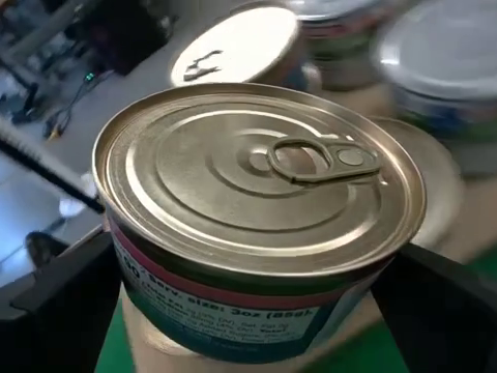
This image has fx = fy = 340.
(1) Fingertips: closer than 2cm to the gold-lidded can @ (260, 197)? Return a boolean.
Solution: False
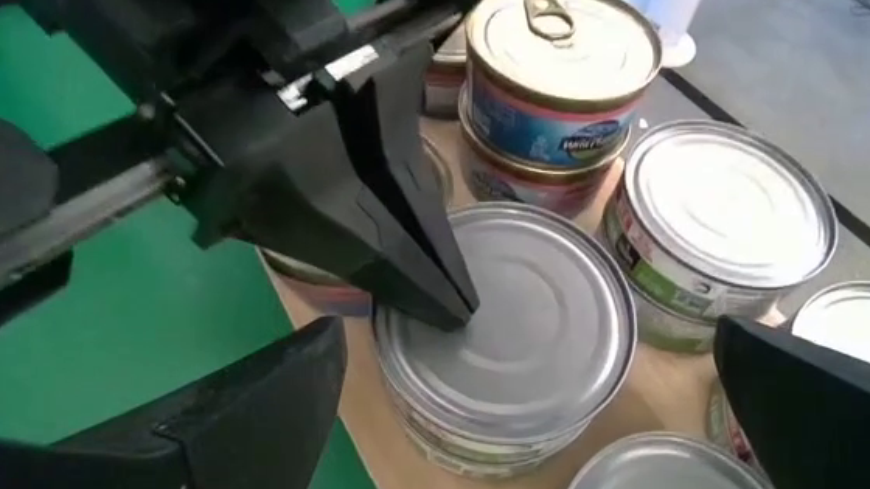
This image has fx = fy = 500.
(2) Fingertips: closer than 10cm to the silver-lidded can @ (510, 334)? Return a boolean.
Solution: True
